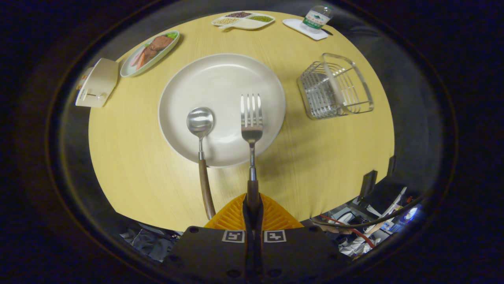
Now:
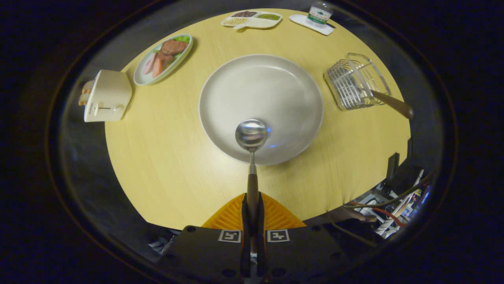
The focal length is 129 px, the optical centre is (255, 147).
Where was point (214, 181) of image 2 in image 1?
[169, 179]
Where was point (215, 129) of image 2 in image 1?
[172, 126]
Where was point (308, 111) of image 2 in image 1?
[270, 114]
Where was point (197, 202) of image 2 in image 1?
[155, 198]
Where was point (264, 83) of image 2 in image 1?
[228, 82]
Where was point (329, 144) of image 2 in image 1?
[292, 153]
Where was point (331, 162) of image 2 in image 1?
[292, 172]
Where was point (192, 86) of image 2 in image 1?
[164, 82]
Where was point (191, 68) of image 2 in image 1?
[168, 64]
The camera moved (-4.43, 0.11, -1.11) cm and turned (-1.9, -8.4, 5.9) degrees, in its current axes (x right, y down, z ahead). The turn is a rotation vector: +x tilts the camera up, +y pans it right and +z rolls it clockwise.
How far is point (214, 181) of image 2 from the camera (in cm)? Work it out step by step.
In image 1: (169, 179)
Lens distortion: too large to triangulate
Depth by eye: about 23.0 cm
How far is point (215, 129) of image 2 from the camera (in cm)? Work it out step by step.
In image 1: (172, 126)
Lens distortion: too large to triangulate
Depth by eye: about 20.4 cm
